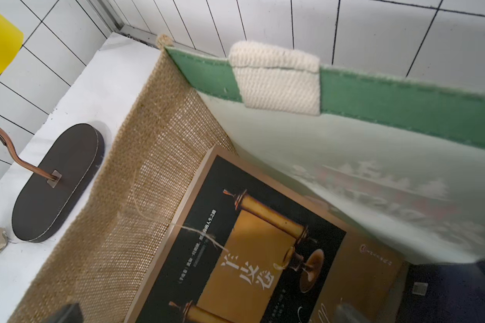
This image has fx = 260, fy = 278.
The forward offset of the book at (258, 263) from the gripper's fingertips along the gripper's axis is 9.6 centimeters.
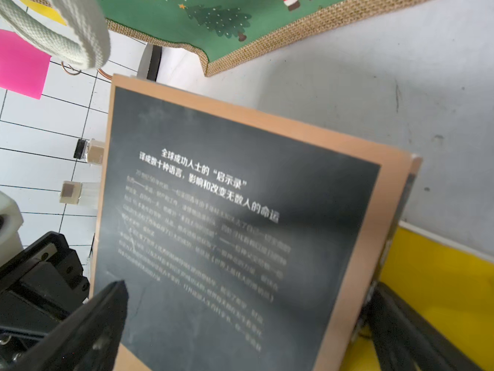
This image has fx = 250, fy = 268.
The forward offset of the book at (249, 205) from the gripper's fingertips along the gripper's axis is 1.3 centimeters.
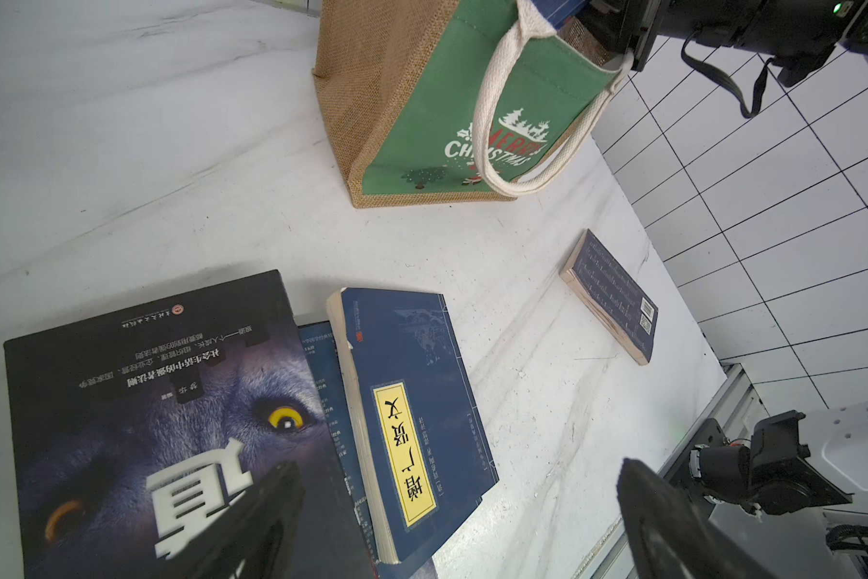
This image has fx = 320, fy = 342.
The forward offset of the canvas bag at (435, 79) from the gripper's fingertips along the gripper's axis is 22.2 centimeters.
